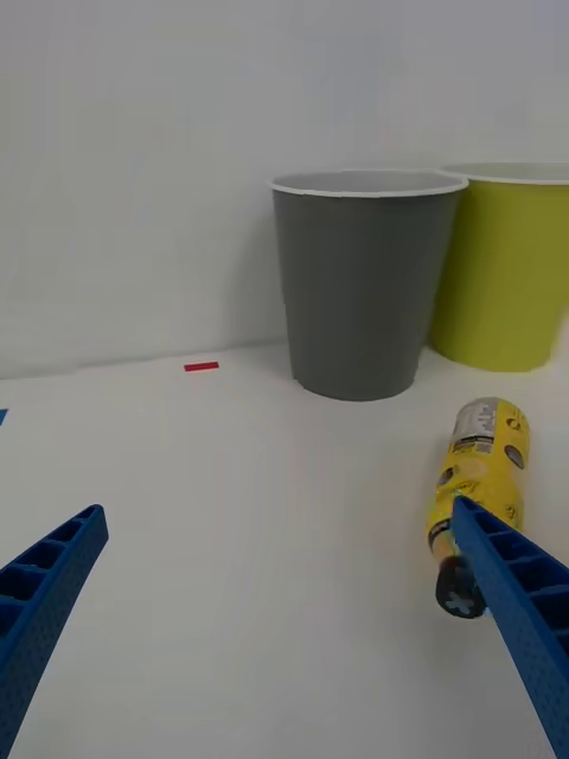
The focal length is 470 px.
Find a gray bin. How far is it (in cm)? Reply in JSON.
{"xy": [360, 275], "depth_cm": 44.5}
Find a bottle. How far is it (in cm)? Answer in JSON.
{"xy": [488, 452], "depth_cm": 35.5}
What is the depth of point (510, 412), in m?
0.404
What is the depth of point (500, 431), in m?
0.379
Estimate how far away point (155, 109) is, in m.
0.497
